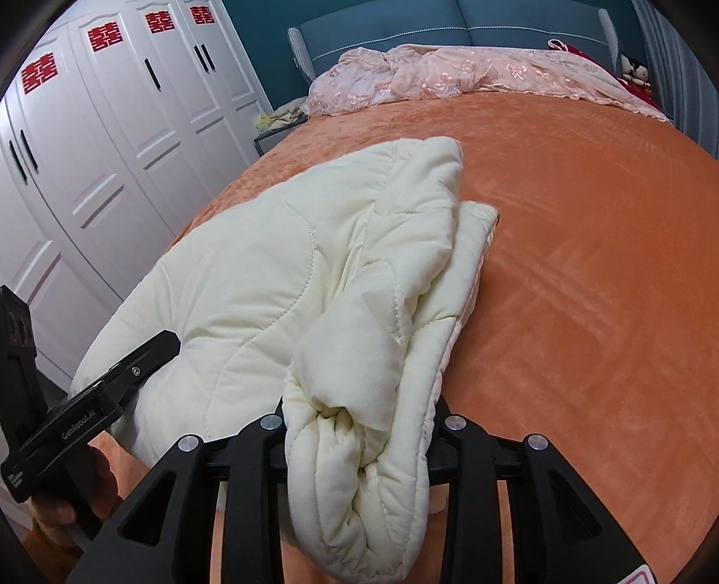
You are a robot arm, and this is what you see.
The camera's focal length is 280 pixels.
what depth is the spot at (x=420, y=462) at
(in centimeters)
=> Around 6.8cm.
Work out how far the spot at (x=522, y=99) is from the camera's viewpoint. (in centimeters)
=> It's roughly 62.1cm from the lens.
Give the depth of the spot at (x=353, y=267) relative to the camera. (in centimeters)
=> 13.5cm.
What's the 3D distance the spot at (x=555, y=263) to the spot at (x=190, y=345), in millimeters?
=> My estimate is 285mm.
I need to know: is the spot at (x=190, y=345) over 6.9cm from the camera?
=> Yes
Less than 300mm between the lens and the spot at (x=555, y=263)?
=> Yes
